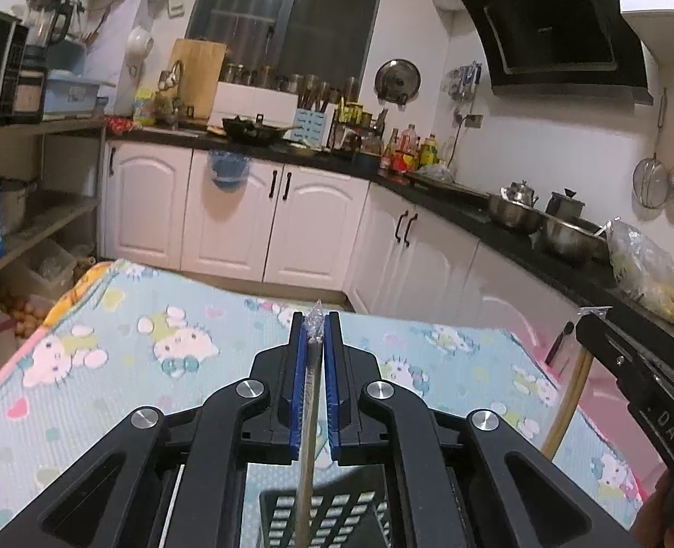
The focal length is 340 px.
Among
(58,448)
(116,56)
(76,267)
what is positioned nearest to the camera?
(58,448)

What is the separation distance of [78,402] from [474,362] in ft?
1.782

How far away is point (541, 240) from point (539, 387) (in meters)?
0.339

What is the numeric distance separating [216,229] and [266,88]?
0.939 m

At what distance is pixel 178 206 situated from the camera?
4.468 feet

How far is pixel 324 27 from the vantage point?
1.715 m

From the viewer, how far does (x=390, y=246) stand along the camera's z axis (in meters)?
1.311

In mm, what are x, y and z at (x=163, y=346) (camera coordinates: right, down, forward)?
(-208, 92, 366)

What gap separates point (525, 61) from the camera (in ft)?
3.536

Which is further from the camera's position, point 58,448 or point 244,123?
point 244,123

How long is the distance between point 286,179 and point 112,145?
0.819 metres

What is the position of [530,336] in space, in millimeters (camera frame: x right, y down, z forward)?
(411, 140, 627)

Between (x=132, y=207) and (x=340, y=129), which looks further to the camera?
(x=340, y=129)

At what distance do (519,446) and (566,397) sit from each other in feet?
0.477

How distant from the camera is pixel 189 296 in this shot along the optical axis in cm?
48.1

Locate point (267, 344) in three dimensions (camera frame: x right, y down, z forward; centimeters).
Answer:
(-9.1, 9.4, 43.5)

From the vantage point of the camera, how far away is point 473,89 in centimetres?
160.8

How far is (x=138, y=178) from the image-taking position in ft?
4.126

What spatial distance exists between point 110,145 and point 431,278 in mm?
1407

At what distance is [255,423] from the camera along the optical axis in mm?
71

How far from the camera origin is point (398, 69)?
1780 millimetres

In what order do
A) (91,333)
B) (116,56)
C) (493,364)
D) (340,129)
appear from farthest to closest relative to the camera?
(340,129)
(116,56)
(493,364)
(91,333)
